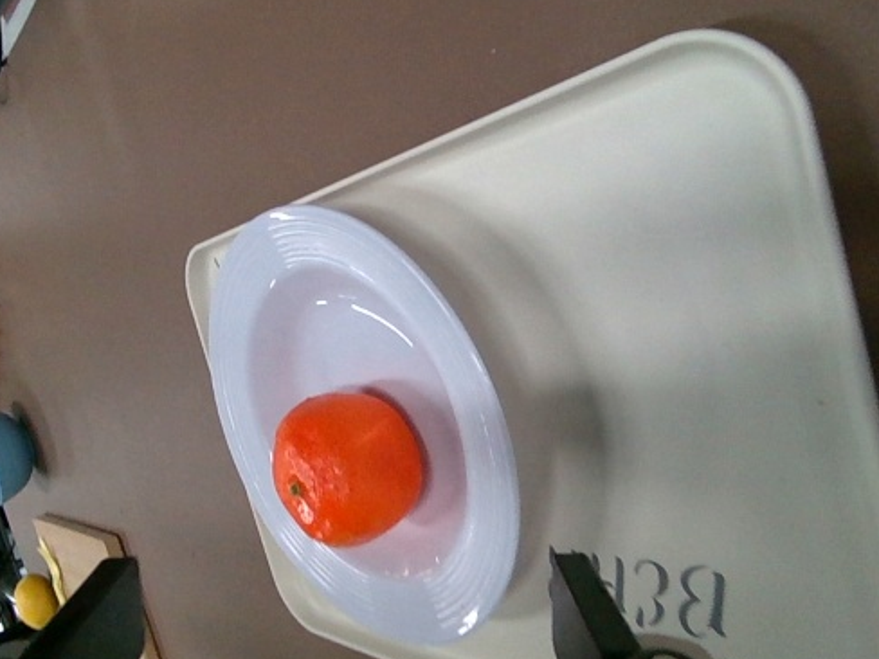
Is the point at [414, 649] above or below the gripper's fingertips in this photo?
In the photo, the point at [414, 649] is below the gripper's fingertips.
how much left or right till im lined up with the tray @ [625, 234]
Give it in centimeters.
Something like 9.1 cm to the right.
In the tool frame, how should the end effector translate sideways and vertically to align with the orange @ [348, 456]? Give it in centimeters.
Move 0.9 cm to the left and 2.3 cm down.
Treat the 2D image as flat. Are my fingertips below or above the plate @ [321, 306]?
In the 2D image, the fingertips are below the plate @ [321, 306].
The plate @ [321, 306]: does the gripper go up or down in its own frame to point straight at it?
In the gripper frame, the vertical direction toward the plate @ [321, 306] is up.
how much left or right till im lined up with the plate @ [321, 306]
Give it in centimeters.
Something like 2.7 cm to the left.
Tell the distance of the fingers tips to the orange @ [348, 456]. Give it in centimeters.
About 14.9 cm from the orange @ [348, 456].
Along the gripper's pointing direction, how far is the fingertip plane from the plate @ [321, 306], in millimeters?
It's 224 mm.
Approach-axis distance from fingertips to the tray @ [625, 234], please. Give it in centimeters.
About 8.6 cm along the axis.
